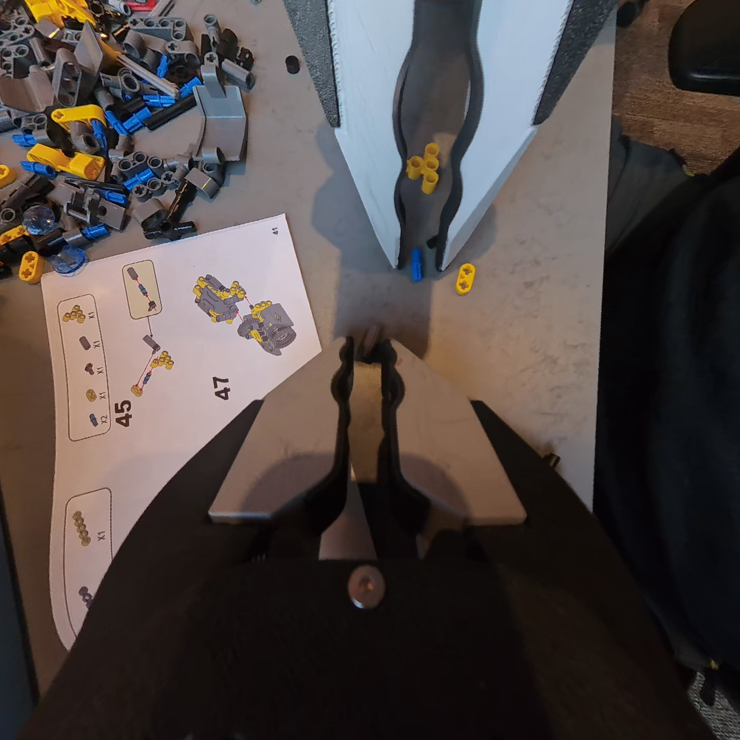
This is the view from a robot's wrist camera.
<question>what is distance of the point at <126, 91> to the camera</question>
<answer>About 162 mm.</answer>
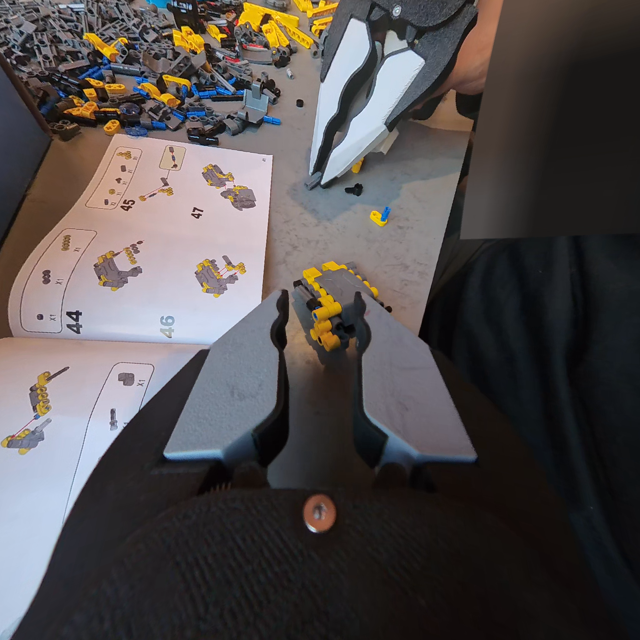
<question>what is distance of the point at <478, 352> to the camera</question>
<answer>About 211 mm.</answer>
